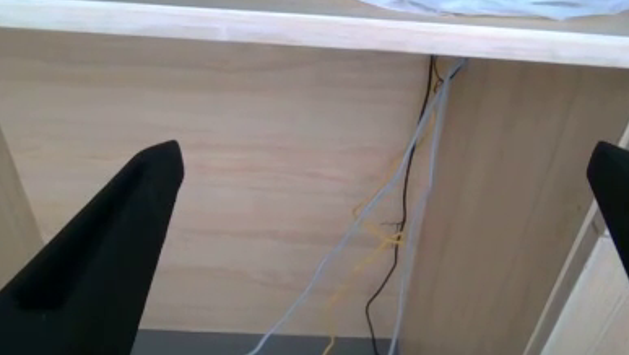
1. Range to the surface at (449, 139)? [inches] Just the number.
31.3
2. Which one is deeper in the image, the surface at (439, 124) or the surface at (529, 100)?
surface at (439, 124)
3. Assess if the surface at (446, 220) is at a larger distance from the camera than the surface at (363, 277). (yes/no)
no
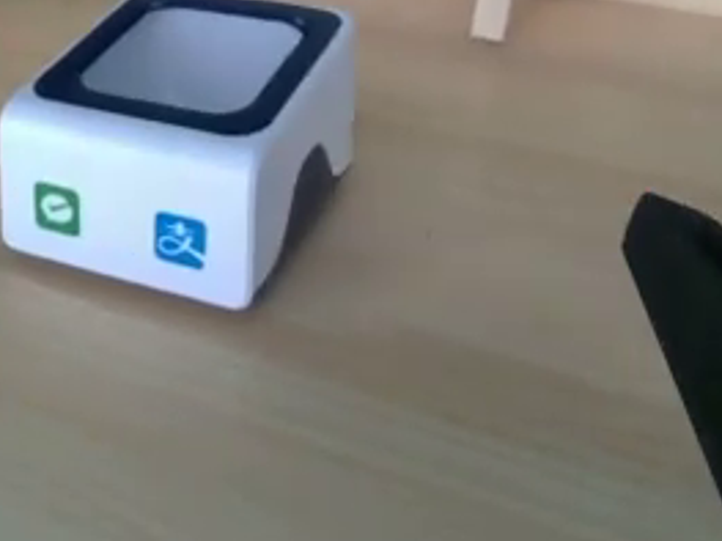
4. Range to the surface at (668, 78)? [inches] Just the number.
17.7
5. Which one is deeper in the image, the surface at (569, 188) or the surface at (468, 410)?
surface at (569, 188)
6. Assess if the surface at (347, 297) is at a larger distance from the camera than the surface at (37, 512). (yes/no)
yes
